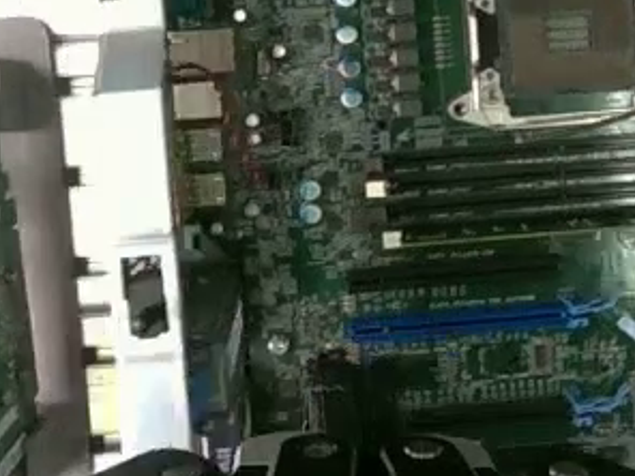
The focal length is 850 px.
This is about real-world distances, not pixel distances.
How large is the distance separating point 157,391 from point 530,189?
0.20 m

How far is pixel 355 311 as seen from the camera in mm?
361

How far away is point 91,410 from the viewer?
0.38 metres

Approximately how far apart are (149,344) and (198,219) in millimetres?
137

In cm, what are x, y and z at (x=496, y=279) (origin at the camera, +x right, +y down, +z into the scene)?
(7.5, 1.7, 35.9)

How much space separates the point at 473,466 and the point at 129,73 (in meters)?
0.13

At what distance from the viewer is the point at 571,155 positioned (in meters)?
0.35

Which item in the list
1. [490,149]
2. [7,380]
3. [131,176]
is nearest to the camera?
[131,176]

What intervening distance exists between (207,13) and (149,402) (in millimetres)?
184

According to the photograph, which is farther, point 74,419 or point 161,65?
point 74,419

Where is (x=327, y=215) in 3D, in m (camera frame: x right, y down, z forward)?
(0.004, -0.010, 0.354)

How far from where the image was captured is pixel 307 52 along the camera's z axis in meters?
0.34

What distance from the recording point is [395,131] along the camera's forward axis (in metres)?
0.35

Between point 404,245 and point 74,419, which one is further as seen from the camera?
point 74,419

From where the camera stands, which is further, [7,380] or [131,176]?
[7,380]

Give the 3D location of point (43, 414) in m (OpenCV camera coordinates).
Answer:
(-0.116, 0.074, 0.367)

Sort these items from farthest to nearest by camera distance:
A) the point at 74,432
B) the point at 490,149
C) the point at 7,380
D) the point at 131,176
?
the point at 74,432 → the point at 490,149 → the point at 7,380 → the point at 131,176

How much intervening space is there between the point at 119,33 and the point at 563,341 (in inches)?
9.41

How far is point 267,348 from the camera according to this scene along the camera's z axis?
362 mm

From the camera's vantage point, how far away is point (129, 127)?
0.655 ft

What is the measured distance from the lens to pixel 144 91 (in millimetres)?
198

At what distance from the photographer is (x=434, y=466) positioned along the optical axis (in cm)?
11.0

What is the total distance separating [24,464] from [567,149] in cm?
25.2
